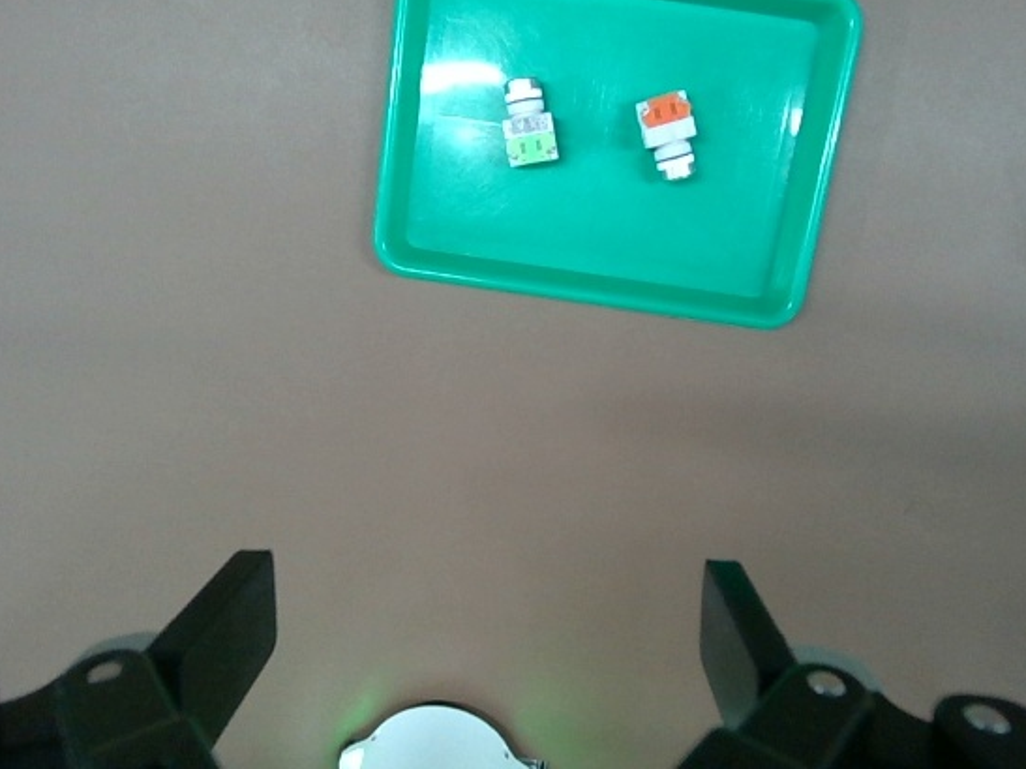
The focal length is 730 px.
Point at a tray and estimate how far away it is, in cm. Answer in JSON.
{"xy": [753, 244], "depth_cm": 57.7}
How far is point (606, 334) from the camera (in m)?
0.60
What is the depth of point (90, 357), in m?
0.62
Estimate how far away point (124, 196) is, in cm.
58.9
